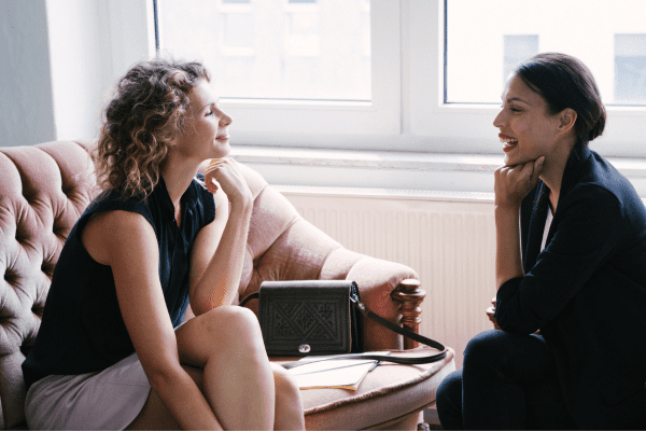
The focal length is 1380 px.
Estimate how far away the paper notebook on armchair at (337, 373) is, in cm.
307.6
